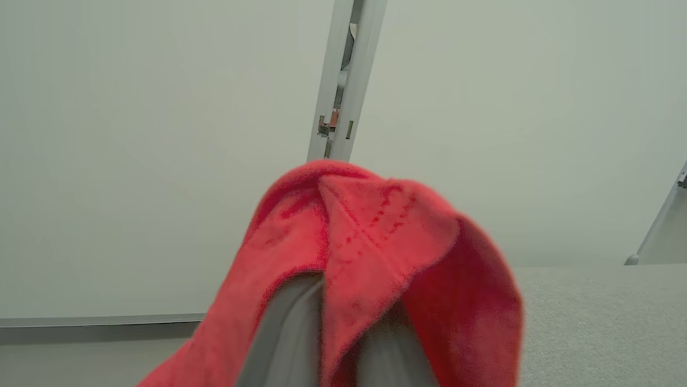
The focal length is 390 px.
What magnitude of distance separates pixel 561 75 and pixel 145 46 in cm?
79.0

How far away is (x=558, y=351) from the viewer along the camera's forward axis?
0.435 meters

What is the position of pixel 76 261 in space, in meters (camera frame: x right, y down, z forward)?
(-0.463, 0.118, 0.644)

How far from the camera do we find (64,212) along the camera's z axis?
1.984 feet

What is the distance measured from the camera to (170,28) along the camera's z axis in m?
0.550

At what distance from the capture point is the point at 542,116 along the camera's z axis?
2.740ft

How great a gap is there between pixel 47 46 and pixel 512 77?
0.796m

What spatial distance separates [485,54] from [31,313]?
961mm

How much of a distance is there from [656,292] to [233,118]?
736 millimetres

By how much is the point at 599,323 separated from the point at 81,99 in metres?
0.782

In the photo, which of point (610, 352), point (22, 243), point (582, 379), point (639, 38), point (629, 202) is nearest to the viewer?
point (582, 379)

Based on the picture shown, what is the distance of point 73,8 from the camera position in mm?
497

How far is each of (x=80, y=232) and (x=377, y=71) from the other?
0.582 m

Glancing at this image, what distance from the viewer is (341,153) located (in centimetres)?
71.8

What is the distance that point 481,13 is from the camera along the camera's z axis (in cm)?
69.3

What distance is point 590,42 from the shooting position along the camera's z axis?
0.792 m

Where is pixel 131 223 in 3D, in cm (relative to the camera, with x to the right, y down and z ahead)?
(-36.8, 5.3, 65.0)

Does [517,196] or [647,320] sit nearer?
[647,320]

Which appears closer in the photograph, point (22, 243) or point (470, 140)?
point (22, 243)

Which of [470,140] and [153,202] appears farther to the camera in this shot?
[470,140]

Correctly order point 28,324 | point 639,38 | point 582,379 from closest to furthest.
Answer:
point 582,379
point 28,324
point 639,38

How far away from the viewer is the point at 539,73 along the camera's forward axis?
0.787 m

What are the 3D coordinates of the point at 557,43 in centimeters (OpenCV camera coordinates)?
(42.4, -29.7, 77.0)
